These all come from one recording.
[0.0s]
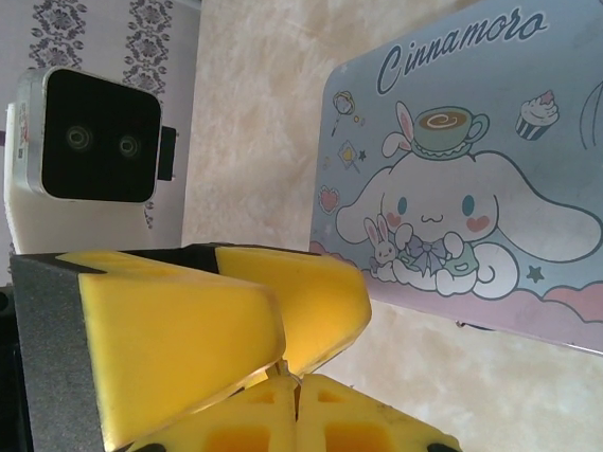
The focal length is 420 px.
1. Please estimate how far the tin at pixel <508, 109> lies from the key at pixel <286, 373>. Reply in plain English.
Between the tin at pixel <508, 109> and the key at pixel <286, 373>, the distance is 0.128 m.
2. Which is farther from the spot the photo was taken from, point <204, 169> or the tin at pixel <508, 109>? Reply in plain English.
Depth comparison of point <204, 169> and the tin at pixel <508, 109>: the farther is point <204, 169>.
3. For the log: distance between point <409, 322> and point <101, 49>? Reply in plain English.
Taking depth into account, point <409, 322> and point <101, 49> are 0.664 m apart.
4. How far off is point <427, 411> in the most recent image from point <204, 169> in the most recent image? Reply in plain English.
The 3D distance between point <204, 169> in the most recent image and point <427, 411> in the most recent image comes to 0.479 m.
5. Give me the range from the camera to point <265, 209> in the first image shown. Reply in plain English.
The depth of point <265, 209> in the first image shown is 0.457 m.
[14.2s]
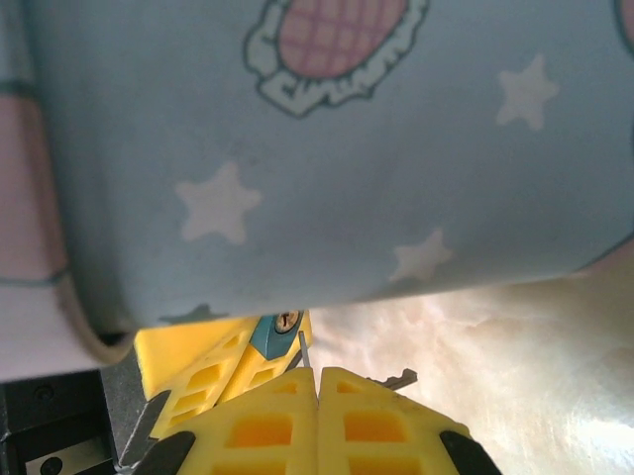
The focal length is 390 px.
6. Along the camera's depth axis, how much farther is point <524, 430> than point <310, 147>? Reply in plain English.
The depth of point <524, 430> exceeds that of point <310, 147> by 0.054 m.
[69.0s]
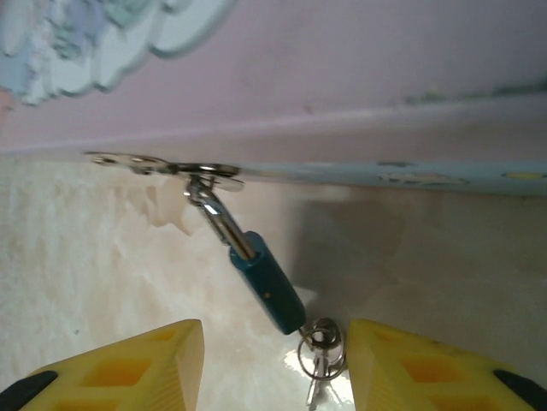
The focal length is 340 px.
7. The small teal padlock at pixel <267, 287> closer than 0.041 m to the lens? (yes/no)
no
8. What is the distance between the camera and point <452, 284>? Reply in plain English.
The range from the camera to point <452, 284> is 0.087 m.
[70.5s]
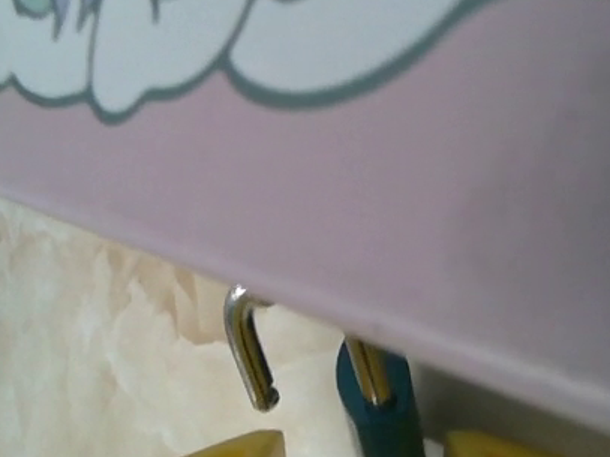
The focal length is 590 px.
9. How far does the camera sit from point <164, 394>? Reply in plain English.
Point <164, 394> sits 0.165 m from the camera.
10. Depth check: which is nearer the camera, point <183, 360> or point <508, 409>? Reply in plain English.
Depth-wise, of point <183, 360> and point <508, 409>, the nearer is point <508, 409>.
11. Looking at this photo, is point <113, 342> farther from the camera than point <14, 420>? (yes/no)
no
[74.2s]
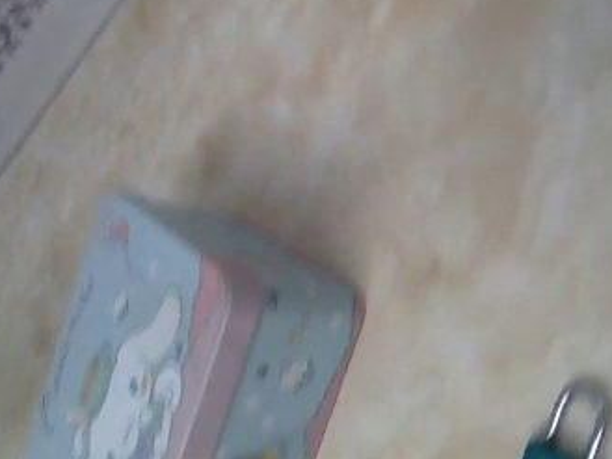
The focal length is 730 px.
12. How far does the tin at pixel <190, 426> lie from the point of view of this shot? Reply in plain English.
The camera sees the tin at pixel <190, 426> at a depth of 0.283 m.
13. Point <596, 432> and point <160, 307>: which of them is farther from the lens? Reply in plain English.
Comparing point <160, 307> and point <596, 432>, the more distant object is point <160, 307>.
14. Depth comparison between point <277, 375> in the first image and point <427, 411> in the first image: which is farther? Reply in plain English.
Seen from the camera, of point <277, 375> in the first image and point <427, 411> in the first image the further one is point <427, 411> in the first image.
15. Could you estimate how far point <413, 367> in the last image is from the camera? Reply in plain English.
Relative to the camera, point <413, 367> in the last image sits at a depth of 0.300 m.
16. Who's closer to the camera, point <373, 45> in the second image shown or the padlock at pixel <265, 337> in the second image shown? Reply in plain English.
Of point <373, 45> in the second image shown and the padlock at pixel <265, 337> in the second image shown, the lower depth value goes to point <373, 45> in the second image shown.
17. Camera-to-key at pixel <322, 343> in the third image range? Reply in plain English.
The key at pixel <322, 343> in the third image appears at a camera distance of 0.108 m.
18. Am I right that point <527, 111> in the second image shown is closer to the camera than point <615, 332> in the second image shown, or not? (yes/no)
yes
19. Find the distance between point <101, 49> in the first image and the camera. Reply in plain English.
Point <101, 49> in the first image lies at roughly 0.677 m from the camera.
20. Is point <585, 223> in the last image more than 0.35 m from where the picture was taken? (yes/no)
no
